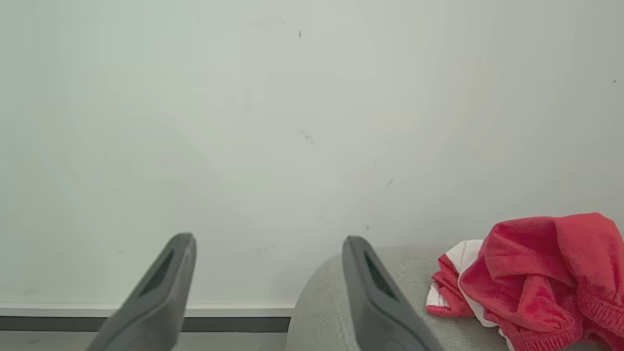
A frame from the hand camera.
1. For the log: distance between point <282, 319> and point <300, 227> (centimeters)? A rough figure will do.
I get 22cm.
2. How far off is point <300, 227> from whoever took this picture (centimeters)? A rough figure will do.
The depth is 72cm.
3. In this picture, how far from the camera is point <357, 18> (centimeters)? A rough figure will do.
The camera is 63cm from point <357, 18>.
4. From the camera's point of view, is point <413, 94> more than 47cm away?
yes
